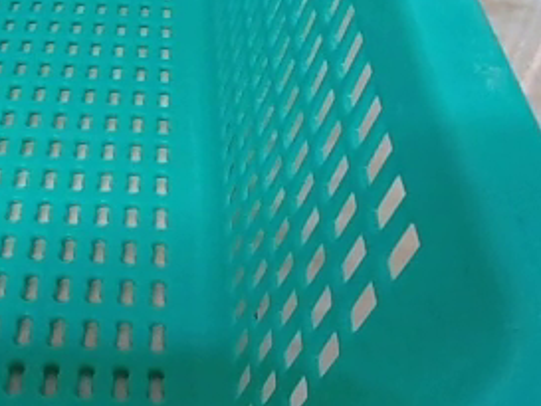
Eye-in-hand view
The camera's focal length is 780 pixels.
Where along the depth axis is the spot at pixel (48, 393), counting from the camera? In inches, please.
7.5

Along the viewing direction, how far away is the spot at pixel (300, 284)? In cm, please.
16.3

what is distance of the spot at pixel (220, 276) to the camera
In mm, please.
216

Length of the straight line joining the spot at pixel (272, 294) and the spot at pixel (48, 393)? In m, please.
0.064

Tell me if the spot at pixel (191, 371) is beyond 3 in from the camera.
yes

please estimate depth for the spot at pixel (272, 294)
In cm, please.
17.8

